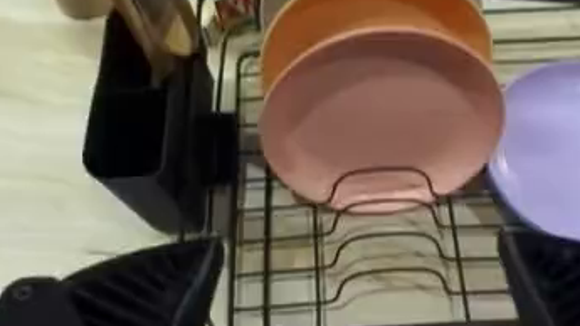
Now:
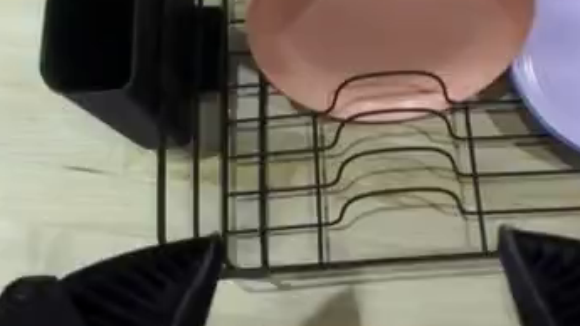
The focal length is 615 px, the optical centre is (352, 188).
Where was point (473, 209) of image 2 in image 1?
[457, 289]
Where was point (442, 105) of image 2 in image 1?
[428, 197]
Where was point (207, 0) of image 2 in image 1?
[223, 107]
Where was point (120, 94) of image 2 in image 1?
[151, 180]
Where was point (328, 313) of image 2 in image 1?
out of view
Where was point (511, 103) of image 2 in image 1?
[489, 197]
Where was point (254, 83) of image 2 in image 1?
[261, 178]
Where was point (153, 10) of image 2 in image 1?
[182, 112]
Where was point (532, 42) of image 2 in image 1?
[504, 146]
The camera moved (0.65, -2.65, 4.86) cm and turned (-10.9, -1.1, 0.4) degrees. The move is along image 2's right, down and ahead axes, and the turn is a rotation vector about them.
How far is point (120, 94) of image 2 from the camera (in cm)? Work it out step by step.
Same point in image 1: (151, 180)
Lens distortion: small
With the camera's turn undone = (151, 180) rotated by (10.9, 1.1, -0.4) degrees = (160, 63)
Shift in x = 160 - 120 = 40 px
Pixels from centre = 160 - 352 = -192 px
Depth = (focal length * move right - pixels from centre * move ahead) / shift = (615 * 0.65 - (-192) * 4.86) / 40 = (399.75 - (-933.12)) / 40 = 1332.87 / 40 = 33.3 cm
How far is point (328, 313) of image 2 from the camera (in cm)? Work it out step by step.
Same point in image 1: out of view, so can't triangulate
Estimated depth: about 41.6 cm
